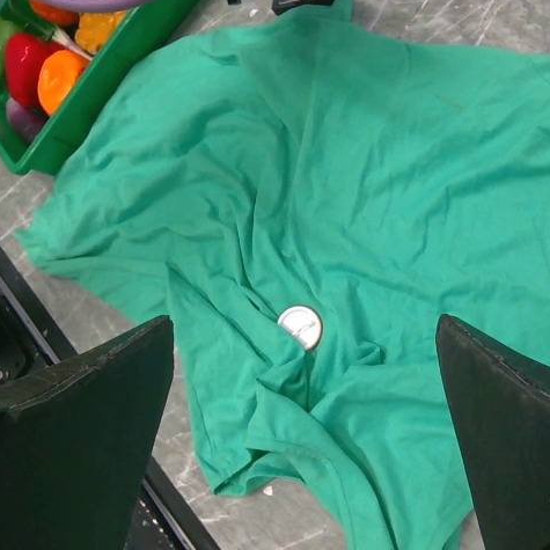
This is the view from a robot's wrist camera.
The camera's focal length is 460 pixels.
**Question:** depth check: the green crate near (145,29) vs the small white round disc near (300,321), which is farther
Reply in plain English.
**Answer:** Between the green crate near (145,29) and the small white round disc near (300,321), the more distant from the lens is the green crate.

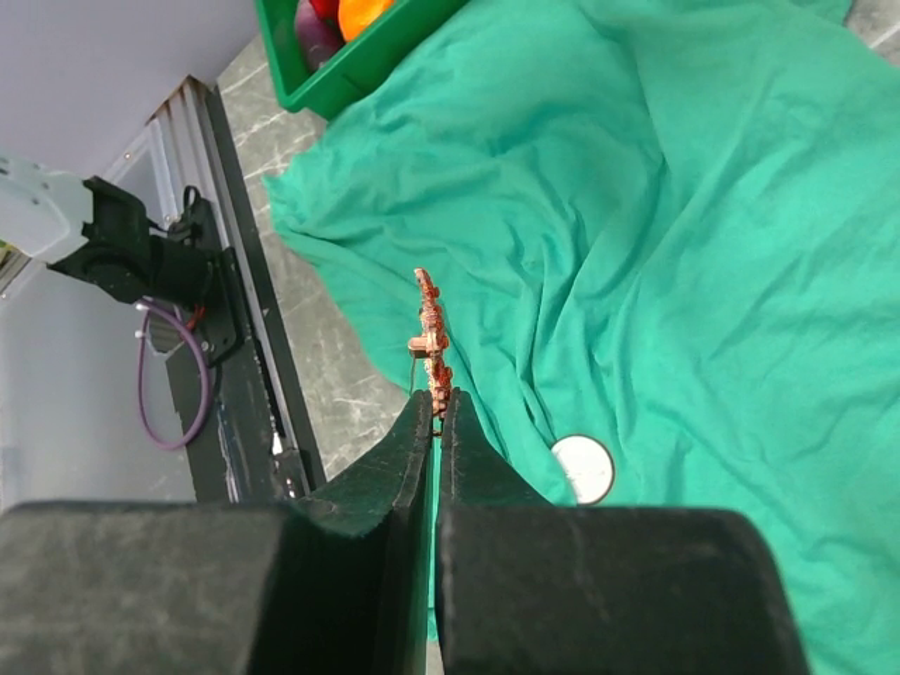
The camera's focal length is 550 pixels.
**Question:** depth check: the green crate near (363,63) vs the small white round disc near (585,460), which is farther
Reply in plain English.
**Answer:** Between the green crate near (363,63) and the small white round disc near (585,460), the more distant from the lens is the green crate.

